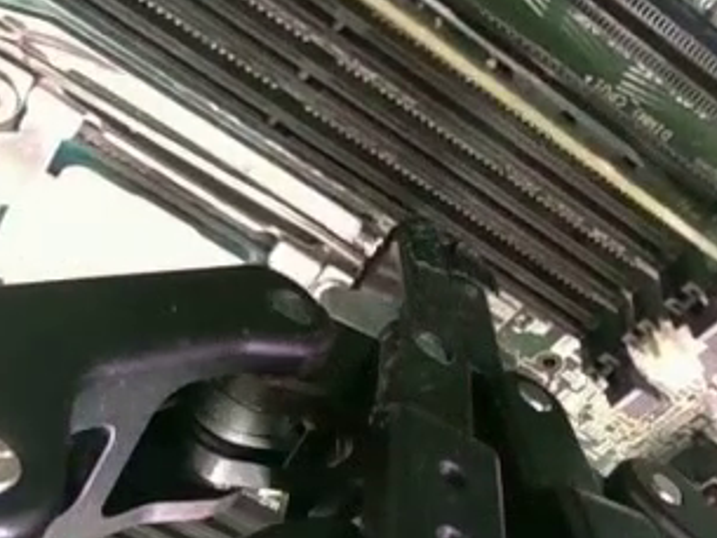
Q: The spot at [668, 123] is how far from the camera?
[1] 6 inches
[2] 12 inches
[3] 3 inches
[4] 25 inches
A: 1
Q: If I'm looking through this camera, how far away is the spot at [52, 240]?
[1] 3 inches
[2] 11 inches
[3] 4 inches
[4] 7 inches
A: 4
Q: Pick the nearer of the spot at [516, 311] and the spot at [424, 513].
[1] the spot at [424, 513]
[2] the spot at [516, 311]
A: 1
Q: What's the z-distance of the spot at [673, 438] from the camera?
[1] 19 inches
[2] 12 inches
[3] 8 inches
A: 3
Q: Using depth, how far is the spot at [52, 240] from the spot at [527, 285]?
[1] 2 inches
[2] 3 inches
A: 2
